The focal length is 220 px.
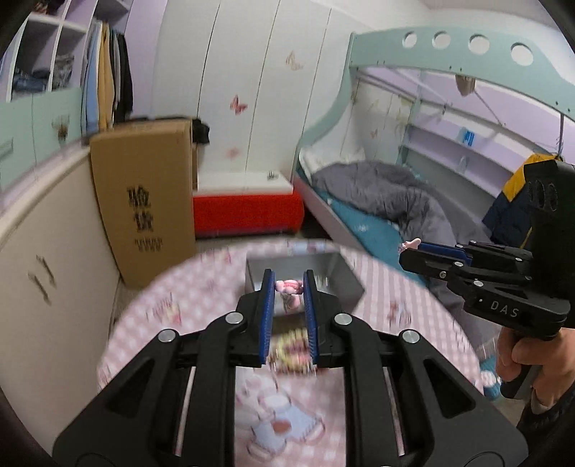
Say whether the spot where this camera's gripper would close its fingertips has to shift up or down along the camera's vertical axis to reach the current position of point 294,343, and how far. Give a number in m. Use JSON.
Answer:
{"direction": "down", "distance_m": 0.124}

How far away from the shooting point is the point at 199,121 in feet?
3.586

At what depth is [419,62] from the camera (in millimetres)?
800

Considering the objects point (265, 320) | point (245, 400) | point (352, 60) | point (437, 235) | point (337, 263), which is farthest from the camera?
point (352, 60)

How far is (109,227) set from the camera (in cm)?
76.5

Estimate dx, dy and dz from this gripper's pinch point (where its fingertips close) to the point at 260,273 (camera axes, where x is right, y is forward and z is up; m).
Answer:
(-0.042, 0.184, -0.040)

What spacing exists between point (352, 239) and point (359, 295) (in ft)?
2.837

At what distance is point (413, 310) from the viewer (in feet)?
1.072

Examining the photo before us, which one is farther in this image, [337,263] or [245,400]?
[337,263]

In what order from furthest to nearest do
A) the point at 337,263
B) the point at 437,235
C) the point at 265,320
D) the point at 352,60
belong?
the point at 352,60
the point at 437,235
the point at 337,263
the point at 265,320

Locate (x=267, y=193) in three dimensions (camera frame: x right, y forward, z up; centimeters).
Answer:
(-14.2, 141.7, 18.0)

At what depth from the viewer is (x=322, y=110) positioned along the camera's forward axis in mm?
1545

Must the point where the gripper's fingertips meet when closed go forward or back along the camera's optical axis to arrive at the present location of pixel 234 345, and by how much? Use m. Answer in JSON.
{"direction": "back", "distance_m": 0.061}

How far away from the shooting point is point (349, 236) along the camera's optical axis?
3.692 feet

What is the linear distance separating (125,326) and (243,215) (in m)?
1.213

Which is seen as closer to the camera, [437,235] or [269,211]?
[437,235]

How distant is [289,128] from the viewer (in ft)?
5.086

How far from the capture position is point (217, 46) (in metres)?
1.046

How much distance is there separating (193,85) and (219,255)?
1321mm

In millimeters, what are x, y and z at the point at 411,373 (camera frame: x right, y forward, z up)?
(38, 49, -47)

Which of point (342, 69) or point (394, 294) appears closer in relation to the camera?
point (394, 294)

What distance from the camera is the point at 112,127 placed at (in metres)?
0.744

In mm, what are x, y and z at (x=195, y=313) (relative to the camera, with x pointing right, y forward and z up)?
(-129, 268, -126)

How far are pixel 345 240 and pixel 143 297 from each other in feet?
3.389

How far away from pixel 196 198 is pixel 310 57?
1.257 meters

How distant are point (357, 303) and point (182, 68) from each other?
1549 mm

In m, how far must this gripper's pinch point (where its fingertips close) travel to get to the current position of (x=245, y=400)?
0.175
